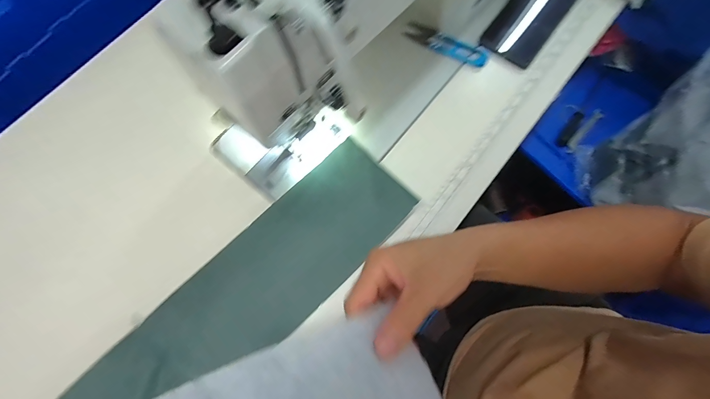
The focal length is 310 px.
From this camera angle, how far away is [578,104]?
0.717 meters

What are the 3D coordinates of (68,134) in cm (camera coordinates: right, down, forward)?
(-38.2, -8.7, 41.7)

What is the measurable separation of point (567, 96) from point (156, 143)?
2.721 ft

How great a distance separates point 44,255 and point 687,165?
0.941 meters

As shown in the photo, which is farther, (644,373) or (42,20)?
(42,20)

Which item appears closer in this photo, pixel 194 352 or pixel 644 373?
pixel 644 373

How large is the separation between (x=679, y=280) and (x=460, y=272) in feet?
0.700

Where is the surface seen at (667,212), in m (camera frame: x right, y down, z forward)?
(0.309, 0.013, 0.310)

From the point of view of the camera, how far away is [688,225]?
11.48 inches

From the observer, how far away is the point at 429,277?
24.8 cm

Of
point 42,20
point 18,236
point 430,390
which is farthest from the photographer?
point 42,20

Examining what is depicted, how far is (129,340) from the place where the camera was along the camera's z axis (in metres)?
0.327

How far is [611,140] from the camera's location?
0.625m

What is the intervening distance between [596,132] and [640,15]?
253 mm

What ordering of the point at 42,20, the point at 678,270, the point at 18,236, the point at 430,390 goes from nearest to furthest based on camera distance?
1. the point at 430,390
2. the point at 678,270
3. the point at 18,236
4. the point at 42,20

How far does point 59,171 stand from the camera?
41.9 centimetres

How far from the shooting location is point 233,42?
0.586ft

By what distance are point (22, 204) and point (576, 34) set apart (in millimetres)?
772

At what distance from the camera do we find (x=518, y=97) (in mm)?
406

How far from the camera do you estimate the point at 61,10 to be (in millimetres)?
817

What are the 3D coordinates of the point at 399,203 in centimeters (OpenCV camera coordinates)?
(5.0, 0.5, 35.4)

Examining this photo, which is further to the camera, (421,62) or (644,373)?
(421,62)

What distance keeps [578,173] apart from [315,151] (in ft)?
1.870
